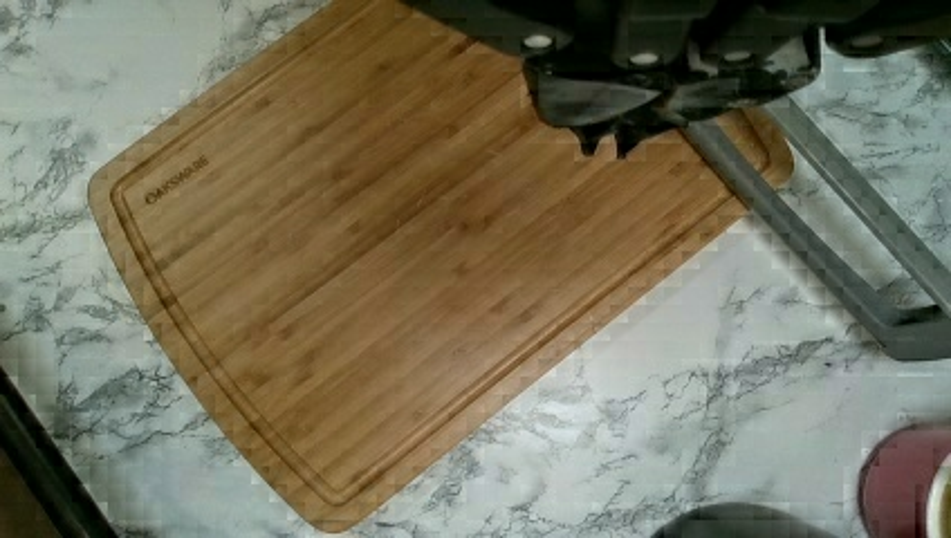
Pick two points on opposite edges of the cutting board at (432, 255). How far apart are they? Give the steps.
Physical size ≈ 29.7 cm
Endpoints: (268, 50), (531, 379)
Size in the image = sqrt((531 - 268)^2 + (379 - 50)^2) = 421 px
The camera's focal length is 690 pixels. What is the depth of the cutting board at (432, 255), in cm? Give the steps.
Distance = focal length * physical size / size in the image = 690 * 29.7 / 421 = 48.7 cm
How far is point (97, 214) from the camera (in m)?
0.479
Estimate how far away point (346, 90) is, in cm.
48.5
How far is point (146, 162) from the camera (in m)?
0.483
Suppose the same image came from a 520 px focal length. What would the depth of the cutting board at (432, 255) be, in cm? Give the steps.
Distance = focal length * physical size / size in the image = 520 * 29.7 / 421 = 36.7 cm
